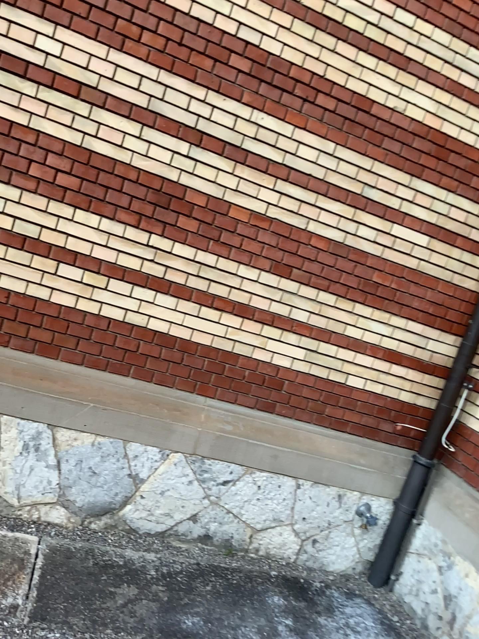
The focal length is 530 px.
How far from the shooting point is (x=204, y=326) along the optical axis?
2920 millimetres

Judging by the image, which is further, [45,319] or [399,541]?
[399,541]

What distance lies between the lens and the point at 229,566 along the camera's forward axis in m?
2.91

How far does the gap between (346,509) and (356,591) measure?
0.45 metres

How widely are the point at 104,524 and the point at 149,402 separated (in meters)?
0.70

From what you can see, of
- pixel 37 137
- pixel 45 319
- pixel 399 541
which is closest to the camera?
pixel 37 137

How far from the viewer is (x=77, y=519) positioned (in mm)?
2818

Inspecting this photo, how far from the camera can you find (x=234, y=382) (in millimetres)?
3021

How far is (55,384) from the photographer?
2.72m

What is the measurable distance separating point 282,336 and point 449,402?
3.57 feet

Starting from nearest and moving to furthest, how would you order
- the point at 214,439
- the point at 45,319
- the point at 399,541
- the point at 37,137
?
the point at 37,137 → the point at 45,319 → the point at 214,439 → the point at 399,541

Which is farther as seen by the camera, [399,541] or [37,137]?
[399,541]

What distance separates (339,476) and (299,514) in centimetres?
33

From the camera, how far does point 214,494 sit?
3.00 m

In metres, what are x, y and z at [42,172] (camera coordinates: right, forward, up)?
(-0.96, 2.58, 0.69)

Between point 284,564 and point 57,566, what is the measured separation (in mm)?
1324

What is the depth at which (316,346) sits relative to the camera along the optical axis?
10.2 feet

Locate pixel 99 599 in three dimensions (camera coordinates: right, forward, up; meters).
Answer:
(-0.62, 2.36, -1.28)

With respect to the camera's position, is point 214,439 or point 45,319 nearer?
point 45,319

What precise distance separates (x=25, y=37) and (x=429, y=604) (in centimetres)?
356

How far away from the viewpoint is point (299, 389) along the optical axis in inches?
124

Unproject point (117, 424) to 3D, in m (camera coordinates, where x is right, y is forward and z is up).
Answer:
(-0.65, 2.80, -0.59)

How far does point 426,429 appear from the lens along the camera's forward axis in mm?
3213
